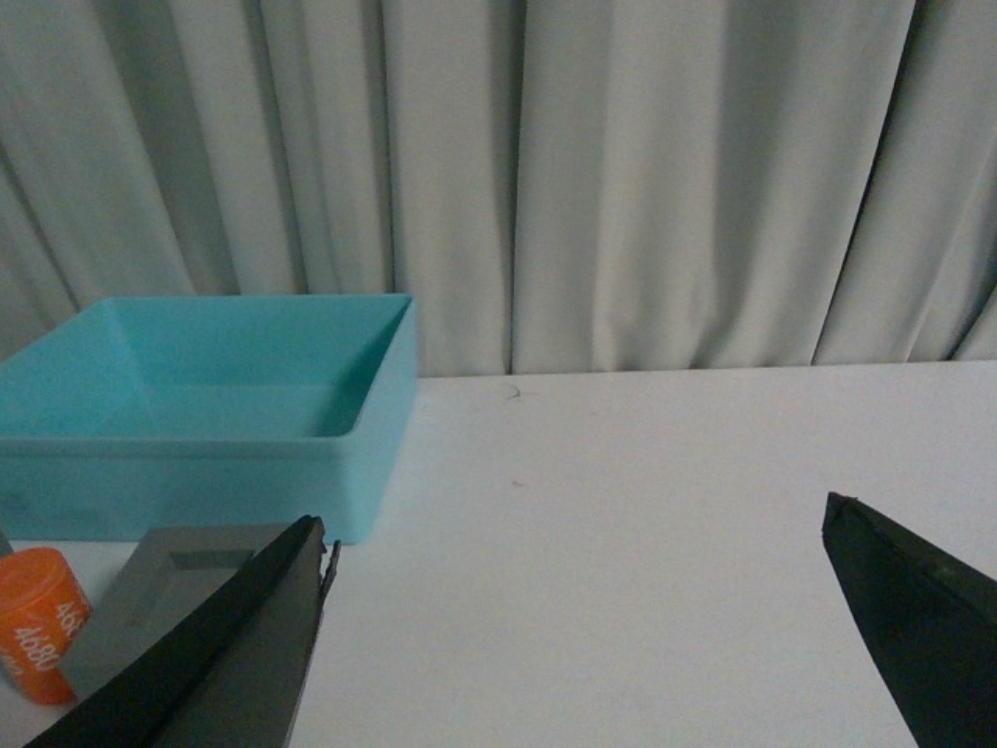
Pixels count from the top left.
the orange cylinder relative offset (hand frame): left 25 cm / down 19 cm / forward 14 cm
